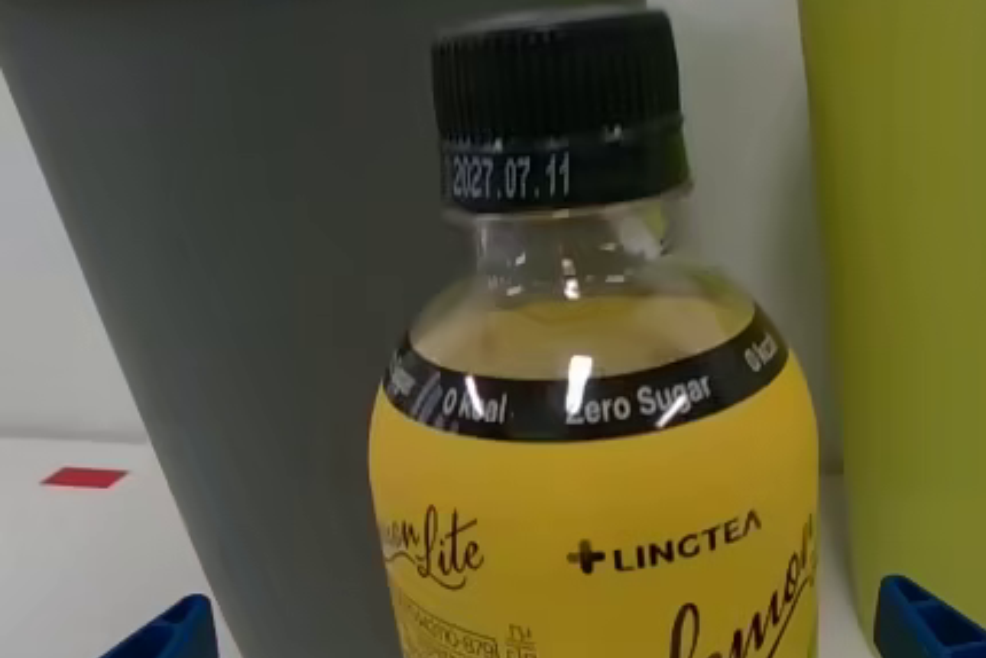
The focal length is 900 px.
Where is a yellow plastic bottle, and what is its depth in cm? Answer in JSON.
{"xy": [601, 647], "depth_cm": 10.3}
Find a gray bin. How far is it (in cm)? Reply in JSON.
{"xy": [278, 301], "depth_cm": 21.9}
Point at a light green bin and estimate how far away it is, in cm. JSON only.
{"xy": [964, 235], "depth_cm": 19.8}
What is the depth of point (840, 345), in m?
0.26
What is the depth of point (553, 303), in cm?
10.7
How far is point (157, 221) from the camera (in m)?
0.21
